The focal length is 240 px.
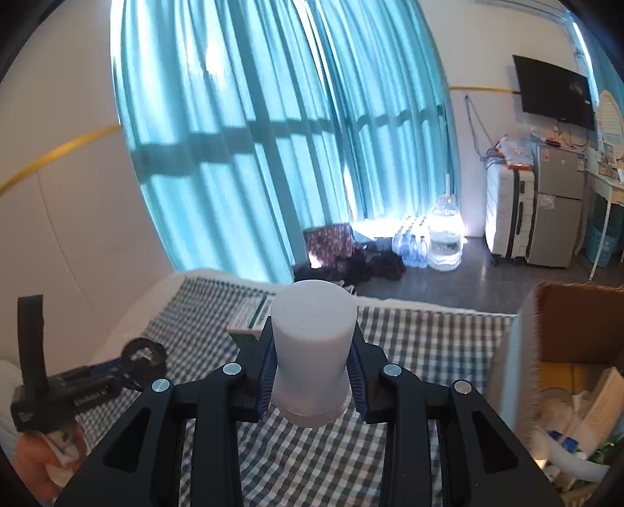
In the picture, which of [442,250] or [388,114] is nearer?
[442,250]

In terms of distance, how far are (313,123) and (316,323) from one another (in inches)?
67.44

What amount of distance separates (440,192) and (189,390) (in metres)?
1.96

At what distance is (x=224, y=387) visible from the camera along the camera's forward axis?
6.5 cm

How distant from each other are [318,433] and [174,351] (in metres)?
0.36

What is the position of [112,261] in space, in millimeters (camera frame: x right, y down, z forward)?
(-589, -1, 527)

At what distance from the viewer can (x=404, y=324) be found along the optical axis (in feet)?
1.17

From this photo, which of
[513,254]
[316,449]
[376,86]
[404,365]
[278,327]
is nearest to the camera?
[278,327]

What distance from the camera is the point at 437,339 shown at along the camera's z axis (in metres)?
0.32

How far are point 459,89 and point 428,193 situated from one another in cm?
86.8

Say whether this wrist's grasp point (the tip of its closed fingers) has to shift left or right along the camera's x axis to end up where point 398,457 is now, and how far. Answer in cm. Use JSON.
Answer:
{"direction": "right", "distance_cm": 2.0}

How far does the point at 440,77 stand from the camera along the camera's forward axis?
1.09 m

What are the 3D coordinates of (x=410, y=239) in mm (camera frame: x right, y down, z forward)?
(612, -135, 1401)

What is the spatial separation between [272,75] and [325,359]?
1520 mm

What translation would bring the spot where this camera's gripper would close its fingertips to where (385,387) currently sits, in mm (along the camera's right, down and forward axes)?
(23, 5, -61)

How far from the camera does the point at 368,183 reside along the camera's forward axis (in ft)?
6.19

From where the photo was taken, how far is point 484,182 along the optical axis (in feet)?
4.33

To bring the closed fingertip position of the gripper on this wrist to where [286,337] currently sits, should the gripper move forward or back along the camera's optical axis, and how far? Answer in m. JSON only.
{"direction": "back", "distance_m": 0.050}

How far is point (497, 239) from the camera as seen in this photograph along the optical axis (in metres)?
1.16

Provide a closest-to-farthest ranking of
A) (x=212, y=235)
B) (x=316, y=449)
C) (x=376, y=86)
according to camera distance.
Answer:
(x=316, y=449) → (x=212, y=235) → (x=376, y=86)

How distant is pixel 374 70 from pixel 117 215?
6.145 feet

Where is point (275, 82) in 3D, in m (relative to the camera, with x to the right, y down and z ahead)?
(-0.210, -1.052, 1.113)

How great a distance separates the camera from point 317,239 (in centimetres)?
163.0

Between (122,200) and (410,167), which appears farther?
(410,167)

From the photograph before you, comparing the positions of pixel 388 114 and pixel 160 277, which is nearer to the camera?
pixel 160 277

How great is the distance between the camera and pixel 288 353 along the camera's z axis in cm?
8.3

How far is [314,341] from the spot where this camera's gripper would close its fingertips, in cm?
5.3
